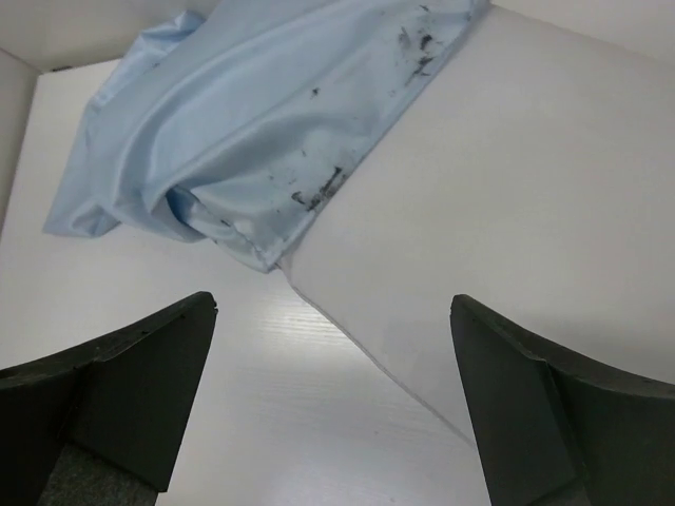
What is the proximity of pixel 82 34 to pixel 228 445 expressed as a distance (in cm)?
64.2

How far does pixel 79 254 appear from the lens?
61.0cm

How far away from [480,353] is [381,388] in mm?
323

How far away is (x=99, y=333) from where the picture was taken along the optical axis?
22.24 inches

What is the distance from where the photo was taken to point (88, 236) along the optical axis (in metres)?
0.609

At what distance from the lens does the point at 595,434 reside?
63mm

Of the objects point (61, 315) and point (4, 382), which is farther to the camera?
point (61, 315)

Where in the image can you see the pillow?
(506,211)

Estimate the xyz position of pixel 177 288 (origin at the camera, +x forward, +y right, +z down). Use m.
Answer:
(0.533, -0.219, 0.050)

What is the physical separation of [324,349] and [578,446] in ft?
1.298

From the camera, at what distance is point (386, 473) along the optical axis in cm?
40.3

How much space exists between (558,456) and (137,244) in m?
0.594

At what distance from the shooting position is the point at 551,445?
0.077m

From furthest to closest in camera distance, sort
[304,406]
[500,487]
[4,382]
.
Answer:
1. [304,406]
2. [500,487]
3. [4,382]

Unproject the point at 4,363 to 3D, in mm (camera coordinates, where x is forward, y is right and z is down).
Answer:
(625, -523, 173)

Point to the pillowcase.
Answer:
[264,116]

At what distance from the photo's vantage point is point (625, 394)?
0.061m

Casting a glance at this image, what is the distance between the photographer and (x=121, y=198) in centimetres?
33.6

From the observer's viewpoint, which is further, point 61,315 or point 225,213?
point 61,315
